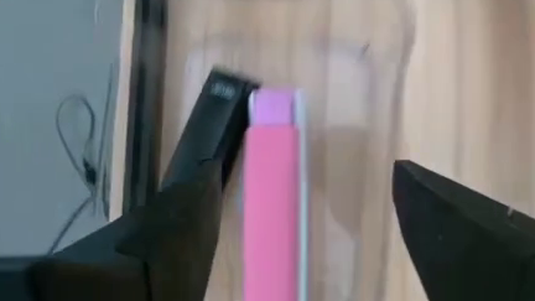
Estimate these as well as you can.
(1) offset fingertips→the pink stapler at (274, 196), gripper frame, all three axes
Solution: Head 0 inches to the left, 3 inches down and 4 inches forward.
